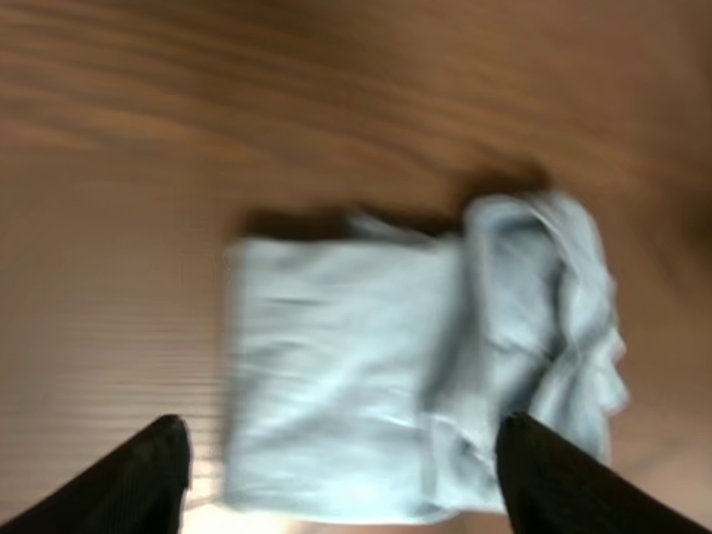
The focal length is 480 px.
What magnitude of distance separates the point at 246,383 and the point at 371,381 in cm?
6.2

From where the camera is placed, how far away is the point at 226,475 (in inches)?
9.35

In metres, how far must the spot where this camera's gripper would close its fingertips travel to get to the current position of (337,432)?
0.154

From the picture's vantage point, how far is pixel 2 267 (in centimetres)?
22.5

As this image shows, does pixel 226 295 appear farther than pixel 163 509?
Yes

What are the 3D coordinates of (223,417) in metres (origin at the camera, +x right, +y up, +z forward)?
(-0.073, -0.083, 0.263)

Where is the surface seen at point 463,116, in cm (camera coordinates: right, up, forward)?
(6.5, 9.1, 29.3)

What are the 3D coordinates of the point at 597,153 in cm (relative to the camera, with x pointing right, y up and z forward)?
(16.2, 7.6, 32.6)

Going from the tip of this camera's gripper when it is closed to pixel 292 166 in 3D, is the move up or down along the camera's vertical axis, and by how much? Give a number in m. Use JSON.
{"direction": "up", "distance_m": 0.089}

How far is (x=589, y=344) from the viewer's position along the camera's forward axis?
276mm

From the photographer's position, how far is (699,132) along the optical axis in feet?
1.160

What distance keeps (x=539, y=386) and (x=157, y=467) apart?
23.7cm

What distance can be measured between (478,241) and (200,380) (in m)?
0.167

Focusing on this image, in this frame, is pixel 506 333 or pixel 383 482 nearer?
pixel 383 482

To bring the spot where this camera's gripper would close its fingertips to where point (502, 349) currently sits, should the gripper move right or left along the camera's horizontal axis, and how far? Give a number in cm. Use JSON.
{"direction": "right", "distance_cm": 8.2}

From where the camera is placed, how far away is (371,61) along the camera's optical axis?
0.896ft

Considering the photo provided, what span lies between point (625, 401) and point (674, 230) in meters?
0.129

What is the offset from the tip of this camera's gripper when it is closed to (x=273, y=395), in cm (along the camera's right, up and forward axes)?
(-3.7, -2.9, 14.0)

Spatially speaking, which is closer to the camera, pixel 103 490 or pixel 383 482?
pixel 103 490

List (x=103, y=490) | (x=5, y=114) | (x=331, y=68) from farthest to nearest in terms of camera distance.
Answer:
(x=331, y=68) > (x=5, y=114) > (x=103, y=490)

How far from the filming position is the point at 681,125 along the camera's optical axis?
0.347 metres

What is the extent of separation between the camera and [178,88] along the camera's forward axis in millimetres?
243

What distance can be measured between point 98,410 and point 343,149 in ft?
0.623

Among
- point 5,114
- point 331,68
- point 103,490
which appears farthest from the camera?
point 331,68

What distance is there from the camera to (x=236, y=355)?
0.242 metres

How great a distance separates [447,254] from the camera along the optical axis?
258mm

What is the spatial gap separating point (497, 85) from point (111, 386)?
0.280 m
